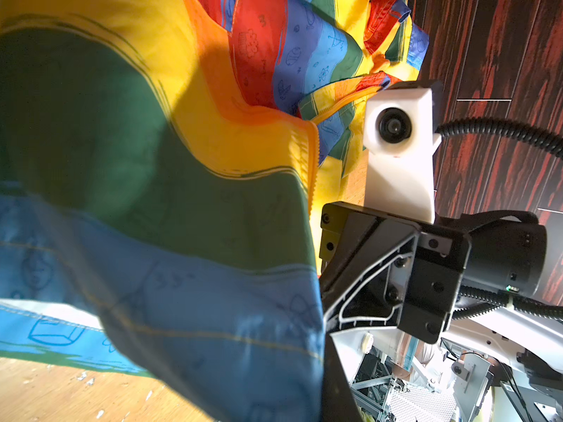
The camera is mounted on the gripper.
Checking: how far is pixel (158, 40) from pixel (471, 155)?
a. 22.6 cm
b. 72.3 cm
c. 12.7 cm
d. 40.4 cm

b

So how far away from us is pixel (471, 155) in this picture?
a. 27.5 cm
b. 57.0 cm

b

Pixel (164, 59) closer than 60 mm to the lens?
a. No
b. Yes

a

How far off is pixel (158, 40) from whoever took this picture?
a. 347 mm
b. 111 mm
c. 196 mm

b

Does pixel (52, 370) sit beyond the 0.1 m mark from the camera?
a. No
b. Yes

b

